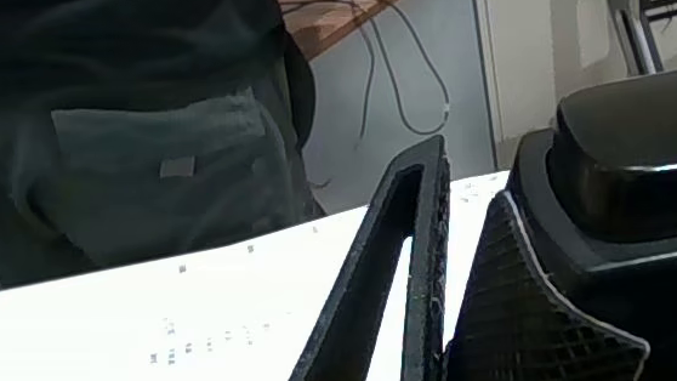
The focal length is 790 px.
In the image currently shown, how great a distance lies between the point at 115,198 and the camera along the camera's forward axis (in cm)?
64.5

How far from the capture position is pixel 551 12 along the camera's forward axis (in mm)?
1659

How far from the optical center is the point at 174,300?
1.654 feet

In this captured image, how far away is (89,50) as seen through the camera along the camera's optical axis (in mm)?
608

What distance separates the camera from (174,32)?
0.61 meters

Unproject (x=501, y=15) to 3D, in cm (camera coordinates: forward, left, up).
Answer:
(165.6, -35.1, 37.4)

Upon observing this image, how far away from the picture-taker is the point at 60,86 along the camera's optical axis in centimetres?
61.8

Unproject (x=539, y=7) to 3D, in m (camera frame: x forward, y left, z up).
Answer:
(1.655, -0.434, 0.393)

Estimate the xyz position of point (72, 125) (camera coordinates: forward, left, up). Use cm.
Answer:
(62.2, 19.1, 4.7)

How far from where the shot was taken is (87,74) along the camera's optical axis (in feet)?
2.02

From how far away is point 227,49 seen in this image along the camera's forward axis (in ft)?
2.04

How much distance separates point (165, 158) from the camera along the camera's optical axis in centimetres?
63.2
